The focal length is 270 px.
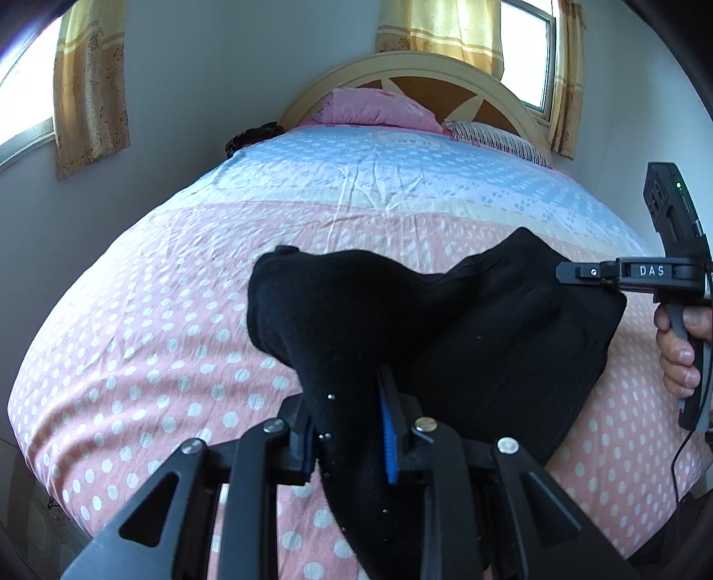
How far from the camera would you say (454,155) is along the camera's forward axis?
733mm

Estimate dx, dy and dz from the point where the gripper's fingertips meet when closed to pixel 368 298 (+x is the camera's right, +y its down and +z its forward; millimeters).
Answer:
(10, -38, 1)

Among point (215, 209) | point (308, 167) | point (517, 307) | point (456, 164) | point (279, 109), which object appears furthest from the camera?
point (279, 109)

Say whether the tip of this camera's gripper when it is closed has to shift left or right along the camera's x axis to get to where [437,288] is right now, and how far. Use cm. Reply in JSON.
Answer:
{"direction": "right", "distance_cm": 5.6}

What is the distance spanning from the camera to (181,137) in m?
1.11

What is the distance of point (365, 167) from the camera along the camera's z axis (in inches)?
19.90

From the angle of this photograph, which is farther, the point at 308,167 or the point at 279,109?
the point at 279,109

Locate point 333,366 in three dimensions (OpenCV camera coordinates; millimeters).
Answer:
(-6, 24, 104)

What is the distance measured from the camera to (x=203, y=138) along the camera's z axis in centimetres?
132.9

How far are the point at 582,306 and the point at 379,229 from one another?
8.92 inches

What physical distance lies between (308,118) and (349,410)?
6.008 feet

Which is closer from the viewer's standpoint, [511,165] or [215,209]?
[215,209]

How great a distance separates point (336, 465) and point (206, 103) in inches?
78.67

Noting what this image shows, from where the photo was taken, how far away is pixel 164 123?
3.058 ft

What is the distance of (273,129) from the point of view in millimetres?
1389

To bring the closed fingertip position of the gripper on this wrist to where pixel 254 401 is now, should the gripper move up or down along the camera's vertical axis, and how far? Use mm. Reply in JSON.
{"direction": "down", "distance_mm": 21}

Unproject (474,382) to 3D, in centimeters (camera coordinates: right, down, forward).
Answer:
(7.0, 4.3, 13.5)

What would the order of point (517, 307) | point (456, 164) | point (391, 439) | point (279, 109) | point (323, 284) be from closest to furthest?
point (391, 439)
point (323, 284)
point (517, 307)
point (456, 164)
point (279, 109)

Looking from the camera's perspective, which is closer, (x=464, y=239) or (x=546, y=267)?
(x=546, y=267)

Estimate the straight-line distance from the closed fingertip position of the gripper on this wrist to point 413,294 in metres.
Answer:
0.06

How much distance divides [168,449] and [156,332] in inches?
3.68

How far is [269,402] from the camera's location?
145mm

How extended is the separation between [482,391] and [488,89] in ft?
6.34

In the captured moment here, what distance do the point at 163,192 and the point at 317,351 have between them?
1.50 meters

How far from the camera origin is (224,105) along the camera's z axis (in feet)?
4.55

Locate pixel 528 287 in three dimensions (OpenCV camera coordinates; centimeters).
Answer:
(14.0, -1.3, 18.0)

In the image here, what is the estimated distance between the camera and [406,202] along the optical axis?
37.1cm
